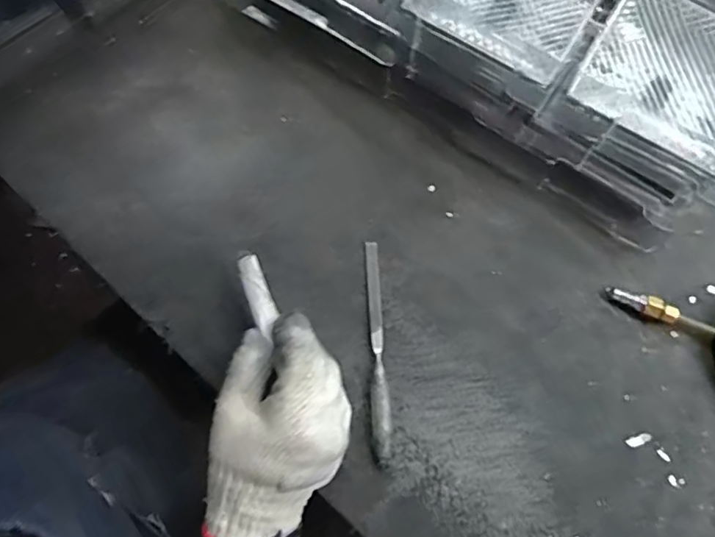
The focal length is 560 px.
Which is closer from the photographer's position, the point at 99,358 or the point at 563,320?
the point at 563,320

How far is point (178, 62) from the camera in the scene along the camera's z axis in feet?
1.730

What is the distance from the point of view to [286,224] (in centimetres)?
49.2

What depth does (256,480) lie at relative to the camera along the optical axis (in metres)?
0.373

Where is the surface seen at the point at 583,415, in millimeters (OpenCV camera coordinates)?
(185, 120, 462)

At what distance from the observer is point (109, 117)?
1.679ft

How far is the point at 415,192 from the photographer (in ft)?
1.653

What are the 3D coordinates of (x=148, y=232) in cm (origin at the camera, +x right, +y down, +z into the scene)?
(-18.0, -3.1, 48.6)

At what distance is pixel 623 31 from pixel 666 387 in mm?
296

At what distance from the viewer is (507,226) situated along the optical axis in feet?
1.619

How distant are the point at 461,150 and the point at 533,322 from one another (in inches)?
6.53

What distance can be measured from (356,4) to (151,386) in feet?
1.300

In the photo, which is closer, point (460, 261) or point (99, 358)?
point (460, 261)

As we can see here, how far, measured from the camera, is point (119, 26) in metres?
0.531

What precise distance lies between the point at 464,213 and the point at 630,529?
0.942 ft

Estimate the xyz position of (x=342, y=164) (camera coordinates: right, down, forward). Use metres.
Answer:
(-0.014, -0.094, 0.508)

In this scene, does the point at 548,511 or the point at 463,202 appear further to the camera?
the point at 463,202

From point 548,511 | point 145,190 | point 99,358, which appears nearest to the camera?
point 548,511

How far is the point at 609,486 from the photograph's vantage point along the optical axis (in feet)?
1.478

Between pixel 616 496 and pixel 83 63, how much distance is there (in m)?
0.597

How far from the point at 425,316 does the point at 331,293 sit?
0.270 feet

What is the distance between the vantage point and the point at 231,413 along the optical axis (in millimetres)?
387

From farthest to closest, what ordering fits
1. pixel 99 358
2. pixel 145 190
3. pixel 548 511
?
pixel 99 358 > pixel 145 190 > pixel 548 511
